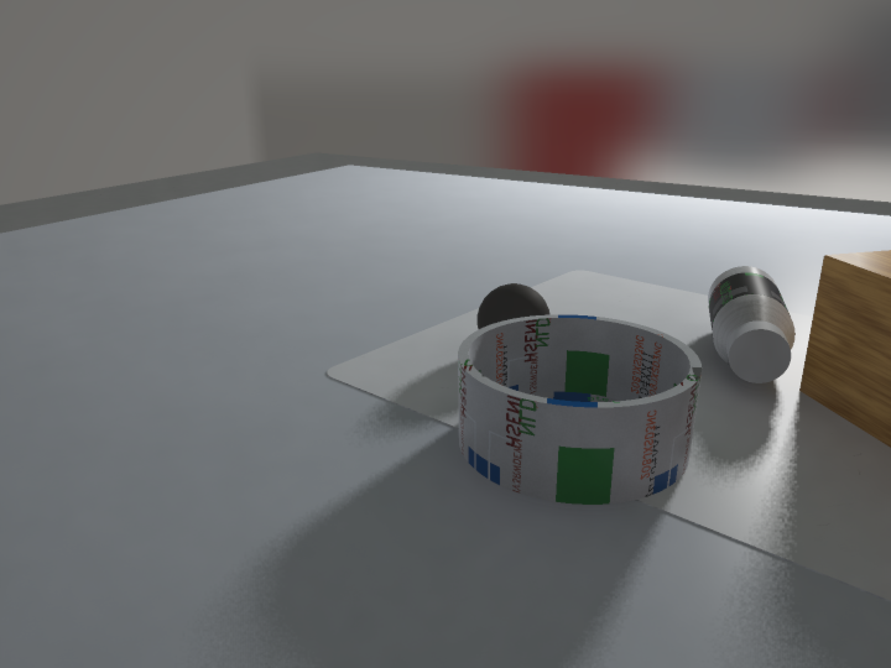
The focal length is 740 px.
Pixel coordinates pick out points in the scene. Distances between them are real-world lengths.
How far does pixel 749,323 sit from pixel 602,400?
About 8.9 centimeters
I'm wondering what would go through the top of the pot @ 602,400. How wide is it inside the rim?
About 9.6 centimeters
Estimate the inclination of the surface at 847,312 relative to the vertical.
About 0 degrees
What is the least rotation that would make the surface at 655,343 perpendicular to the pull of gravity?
About 89 degrees
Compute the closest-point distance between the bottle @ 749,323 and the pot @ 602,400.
About 5.1 centimeters
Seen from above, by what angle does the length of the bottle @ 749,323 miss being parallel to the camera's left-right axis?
About 74 degrees
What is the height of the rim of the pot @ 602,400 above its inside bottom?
About 4.1 centimeters
